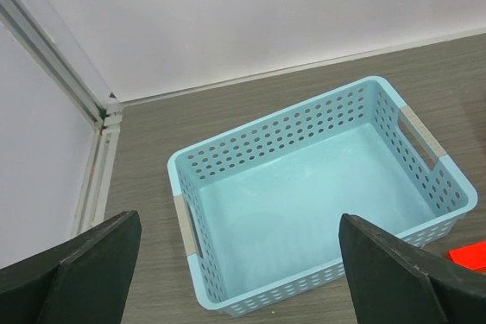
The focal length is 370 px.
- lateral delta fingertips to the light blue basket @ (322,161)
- Right by 112 millimeters.
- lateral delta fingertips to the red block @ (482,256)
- Right by 251 millimeters.
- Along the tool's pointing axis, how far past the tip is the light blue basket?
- 265 millimeters.
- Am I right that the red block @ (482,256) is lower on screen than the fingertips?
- Yes.
